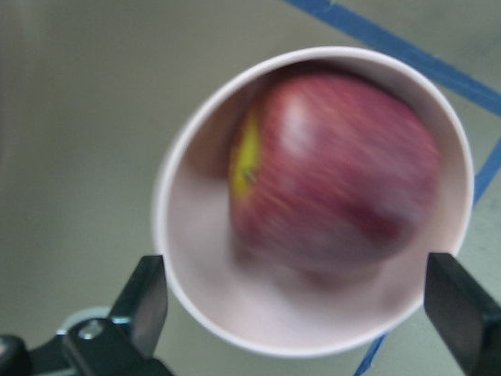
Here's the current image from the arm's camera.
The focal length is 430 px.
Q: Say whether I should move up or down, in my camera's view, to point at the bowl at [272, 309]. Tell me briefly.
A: Should be down.
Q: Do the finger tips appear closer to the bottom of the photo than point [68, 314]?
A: No.
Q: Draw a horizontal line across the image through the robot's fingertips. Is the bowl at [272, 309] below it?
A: Yes.
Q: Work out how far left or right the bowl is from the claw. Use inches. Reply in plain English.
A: 0.3 in to the left to line up with the bowl.
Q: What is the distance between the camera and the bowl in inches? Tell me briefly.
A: Somewhere near 7.2 in.
